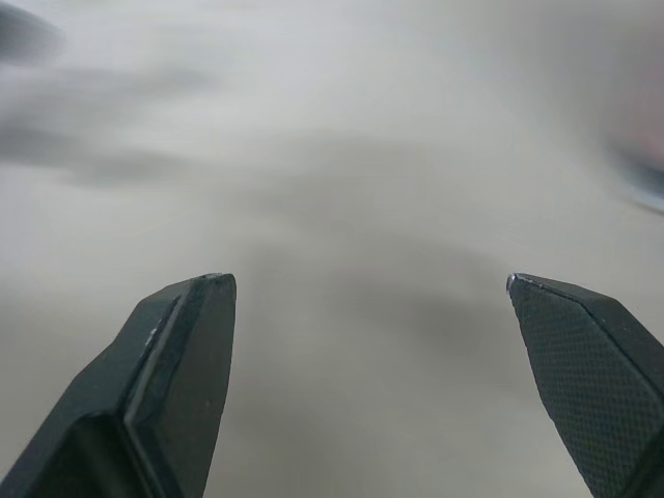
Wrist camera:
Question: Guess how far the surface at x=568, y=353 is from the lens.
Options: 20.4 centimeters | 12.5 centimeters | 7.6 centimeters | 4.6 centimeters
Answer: 7.6 centimeters

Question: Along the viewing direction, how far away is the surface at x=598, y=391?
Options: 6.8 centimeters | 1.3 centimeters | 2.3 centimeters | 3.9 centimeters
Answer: 6.8 centimeters

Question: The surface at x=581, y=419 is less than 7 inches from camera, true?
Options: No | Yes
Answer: Yes

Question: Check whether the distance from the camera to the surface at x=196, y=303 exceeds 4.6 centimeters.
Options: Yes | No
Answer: Yes

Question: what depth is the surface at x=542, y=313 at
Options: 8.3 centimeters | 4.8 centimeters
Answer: 8.3 centimeters

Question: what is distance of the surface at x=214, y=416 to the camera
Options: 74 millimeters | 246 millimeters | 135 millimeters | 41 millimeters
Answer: 74 millimeters

